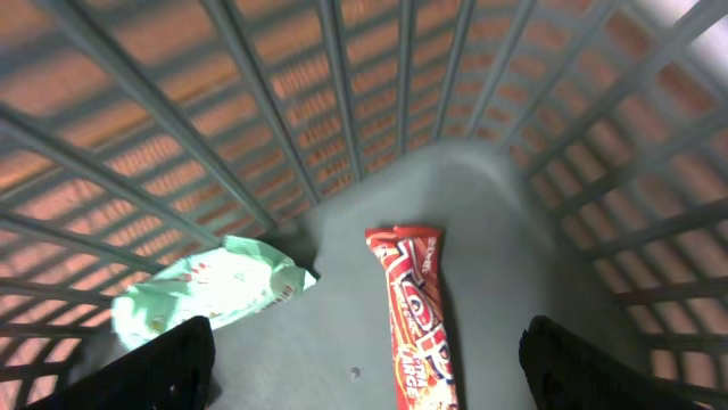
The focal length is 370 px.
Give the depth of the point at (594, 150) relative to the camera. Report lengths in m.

0.212 m.

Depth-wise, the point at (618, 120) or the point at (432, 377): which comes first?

The point at (618, 120).

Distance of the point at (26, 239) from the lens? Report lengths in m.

0.152 m.

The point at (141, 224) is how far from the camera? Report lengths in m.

0.184 m.

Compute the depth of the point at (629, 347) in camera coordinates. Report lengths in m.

0.244 m.

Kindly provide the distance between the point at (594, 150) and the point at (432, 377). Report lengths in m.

0.165 m.

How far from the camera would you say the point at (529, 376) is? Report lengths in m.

0.092 m.

